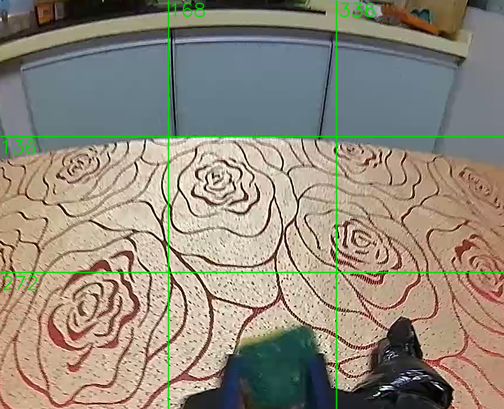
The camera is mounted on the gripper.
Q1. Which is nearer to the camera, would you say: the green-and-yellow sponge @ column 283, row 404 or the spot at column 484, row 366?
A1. Closer: the green-and-yellow sponge @ column 283, row 404

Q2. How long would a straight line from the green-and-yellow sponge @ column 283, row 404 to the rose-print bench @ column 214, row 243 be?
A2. 5.3 in

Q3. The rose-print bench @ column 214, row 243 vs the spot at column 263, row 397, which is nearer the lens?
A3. The spot at column 263, row 397, I think.

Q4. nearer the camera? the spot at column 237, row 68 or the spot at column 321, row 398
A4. The spot at column 321, row 398, it seems.

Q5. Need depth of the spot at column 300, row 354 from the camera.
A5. The depth is 4.1 in.

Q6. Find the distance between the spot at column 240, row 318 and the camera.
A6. The depth is 6.9 in.

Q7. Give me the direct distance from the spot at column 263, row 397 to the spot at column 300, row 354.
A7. About 0.7 in, straight-line.

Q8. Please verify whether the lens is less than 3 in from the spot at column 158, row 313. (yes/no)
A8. no

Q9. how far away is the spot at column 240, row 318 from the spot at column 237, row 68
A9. They're about 28.1 in apart.

